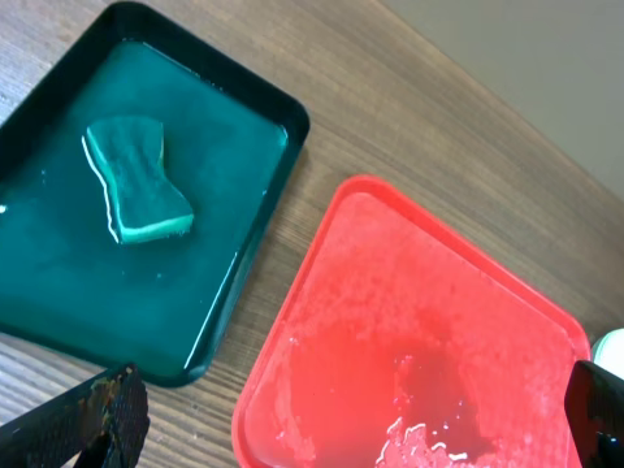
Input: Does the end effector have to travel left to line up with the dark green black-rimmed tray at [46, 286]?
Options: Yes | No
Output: Yes
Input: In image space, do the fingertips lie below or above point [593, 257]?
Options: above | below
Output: below
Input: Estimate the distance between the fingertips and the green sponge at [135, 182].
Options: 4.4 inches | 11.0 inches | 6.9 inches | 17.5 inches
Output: 11.0 inches
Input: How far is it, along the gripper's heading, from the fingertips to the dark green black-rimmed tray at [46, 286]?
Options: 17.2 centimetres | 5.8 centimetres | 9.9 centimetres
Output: 17.2 centimetres
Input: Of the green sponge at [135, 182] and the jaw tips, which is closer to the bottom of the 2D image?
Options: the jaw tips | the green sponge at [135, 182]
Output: the jaw tips
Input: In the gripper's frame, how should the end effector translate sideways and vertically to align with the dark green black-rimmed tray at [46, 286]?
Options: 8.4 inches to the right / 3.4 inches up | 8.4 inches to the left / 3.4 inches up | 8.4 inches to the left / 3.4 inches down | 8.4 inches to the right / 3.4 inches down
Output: 8.4 inches to the left / 3.4 inches down
